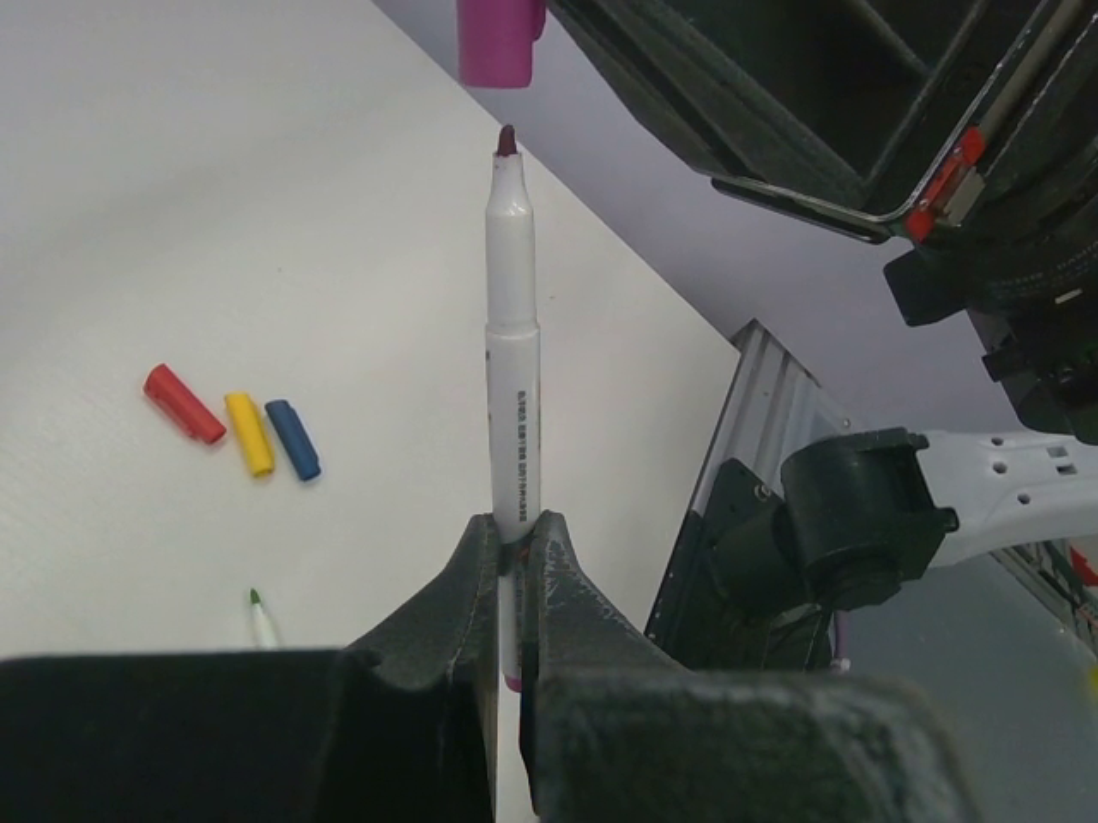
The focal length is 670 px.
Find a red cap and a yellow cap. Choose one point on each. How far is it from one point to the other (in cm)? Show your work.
Red cap: at (165, 390), depth ≈ 29.8 cm
Yellow cap: at (246, 419), depth ≈ 31.3 cm
Gap in the image plane ≈ 3.3 cm
Depth gap = 31.3 - 29.8 = 1.5 cm
Distance = √(gap in the image plane² + depth gap²) = √(3.3² + 1.5²) = 3.6 cm
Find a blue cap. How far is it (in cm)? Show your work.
Pixel: (292, 432)
Edge pixels: (275, 399), (314, 477)
Apparent span = √((314 - 275)² + (477 - 399)²) = 87 px
Actual span ≈ 4.4 cm
Depth = focal length · actual span / apparent span = 670 · 4.4 / 87 = 33.9 cm
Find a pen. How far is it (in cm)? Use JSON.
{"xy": [512, 335], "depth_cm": 11.4}
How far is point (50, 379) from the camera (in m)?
0.280
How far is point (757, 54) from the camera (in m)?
0.106
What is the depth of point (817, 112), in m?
0.111
